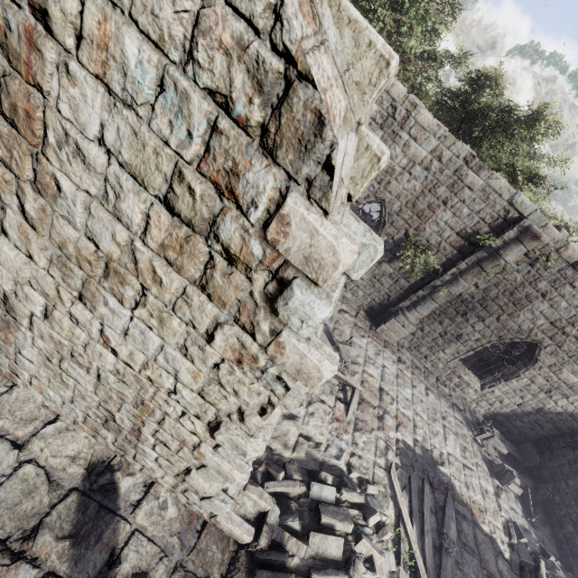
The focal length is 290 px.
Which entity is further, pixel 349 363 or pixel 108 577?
pixel 349 363

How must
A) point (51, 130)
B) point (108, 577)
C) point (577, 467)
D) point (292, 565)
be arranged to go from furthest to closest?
point (577, 467) → point (292, 565) → point (108, 577) → point (51, 130)

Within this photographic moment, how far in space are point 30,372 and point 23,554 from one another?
236cm

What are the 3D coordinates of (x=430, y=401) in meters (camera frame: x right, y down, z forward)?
(5.83, 4.64, 11.91)

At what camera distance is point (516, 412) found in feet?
43.0

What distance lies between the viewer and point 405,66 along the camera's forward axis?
35.3ft

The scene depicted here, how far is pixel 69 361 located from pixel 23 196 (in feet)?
7.11

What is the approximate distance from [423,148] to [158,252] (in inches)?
388

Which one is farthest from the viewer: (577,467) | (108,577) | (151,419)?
(577,467)

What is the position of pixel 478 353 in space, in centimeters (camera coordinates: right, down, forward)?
(1217, 415, 1859)

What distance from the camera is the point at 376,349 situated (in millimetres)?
11852

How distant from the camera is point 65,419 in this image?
4.90 meters

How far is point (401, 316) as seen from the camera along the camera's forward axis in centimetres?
1189

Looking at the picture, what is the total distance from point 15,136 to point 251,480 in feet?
18.9

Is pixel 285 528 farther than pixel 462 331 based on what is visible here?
No

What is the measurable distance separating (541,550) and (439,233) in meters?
11.3

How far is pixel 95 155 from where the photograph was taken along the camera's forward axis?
2146mm

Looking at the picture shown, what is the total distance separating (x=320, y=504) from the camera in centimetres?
610

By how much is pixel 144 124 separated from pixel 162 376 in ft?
8.14

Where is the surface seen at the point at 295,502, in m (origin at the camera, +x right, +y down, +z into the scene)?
(0.14, 4.47, 6.05)

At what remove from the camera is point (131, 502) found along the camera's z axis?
478 cm

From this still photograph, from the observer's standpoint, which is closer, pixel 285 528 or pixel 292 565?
pixel 292 565

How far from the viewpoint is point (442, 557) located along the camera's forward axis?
24.3 feet
